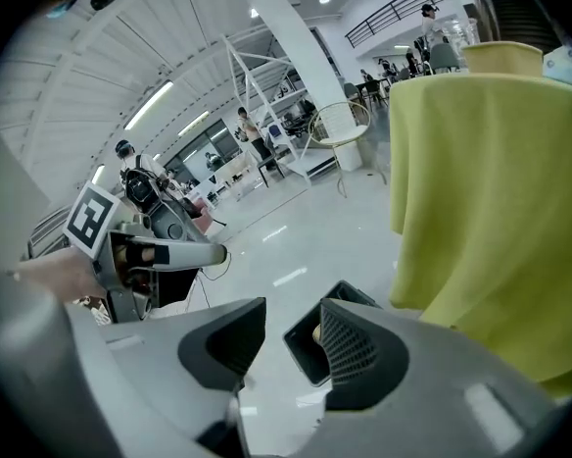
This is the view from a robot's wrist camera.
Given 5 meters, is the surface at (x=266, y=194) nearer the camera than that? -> yes
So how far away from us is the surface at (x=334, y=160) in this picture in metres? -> It's about 1.69 meters away.
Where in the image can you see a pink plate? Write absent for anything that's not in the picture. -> absent
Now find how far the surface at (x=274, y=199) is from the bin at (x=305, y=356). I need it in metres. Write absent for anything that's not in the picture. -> They're about 1.87 meters apart.
